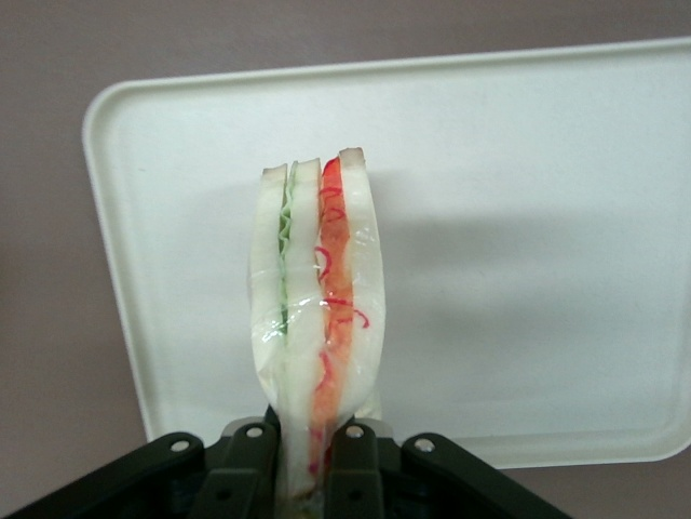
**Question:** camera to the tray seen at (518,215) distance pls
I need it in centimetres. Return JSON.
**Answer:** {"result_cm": 25.6}

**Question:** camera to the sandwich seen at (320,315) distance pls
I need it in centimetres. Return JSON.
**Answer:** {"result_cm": 13.9}

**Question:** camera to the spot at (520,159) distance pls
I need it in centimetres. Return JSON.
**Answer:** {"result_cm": 24.8}

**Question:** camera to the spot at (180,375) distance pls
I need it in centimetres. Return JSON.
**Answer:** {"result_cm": 28.8}

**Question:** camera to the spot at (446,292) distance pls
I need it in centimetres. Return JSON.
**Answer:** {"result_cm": 26.9}

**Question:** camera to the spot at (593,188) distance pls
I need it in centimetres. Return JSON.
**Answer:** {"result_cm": 25.2}

